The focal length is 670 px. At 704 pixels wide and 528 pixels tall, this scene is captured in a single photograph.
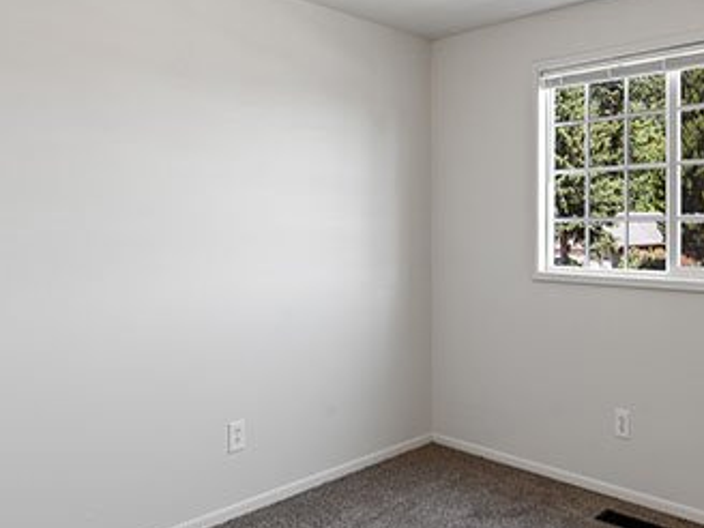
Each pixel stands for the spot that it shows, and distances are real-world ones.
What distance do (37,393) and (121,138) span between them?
1001 millimetres

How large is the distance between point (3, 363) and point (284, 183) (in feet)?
4.49

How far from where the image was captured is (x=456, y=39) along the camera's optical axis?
3.85m

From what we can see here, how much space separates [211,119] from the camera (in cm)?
312

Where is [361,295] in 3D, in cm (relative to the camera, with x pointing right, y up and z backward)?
(8, -16, -374)

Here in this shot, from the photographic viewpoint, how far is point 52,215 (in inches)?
107

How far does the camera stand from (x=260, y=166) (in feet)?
10.9

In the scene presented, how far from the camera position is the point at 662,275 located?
9.70ft

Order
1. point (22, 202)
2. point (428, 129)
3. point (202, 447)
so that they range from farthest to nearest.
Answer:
point (428, 129) → point (202, 447) → point (22, 202)

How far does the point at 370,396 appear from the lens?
379cm

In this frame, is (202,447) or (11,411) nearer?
(11,411)

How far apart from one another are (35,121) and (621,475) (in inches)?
114

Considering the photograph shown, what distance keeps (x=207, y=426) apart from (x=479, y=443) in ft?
5.00

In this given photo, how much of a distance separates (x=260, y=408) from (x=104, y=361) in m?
0.77

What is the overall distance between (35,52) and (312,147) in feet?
4.15

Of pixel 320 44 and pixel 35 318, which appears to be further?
pixel 320 44

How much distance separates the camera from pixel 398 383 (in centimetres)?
393

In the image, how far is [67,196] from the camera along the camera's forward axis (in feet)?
9.03

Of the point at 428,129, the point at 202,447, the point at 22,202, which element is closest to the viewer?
the point at 22,202

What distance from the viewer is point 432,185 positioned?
4038mm

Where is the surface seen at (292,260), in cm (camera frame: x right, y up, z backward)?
(-27, 2, -345)

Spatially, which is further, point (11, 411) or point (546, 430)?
point (546, 430)

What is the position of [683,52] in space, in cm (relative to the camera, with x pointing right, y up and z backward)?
(151, 97, -280)
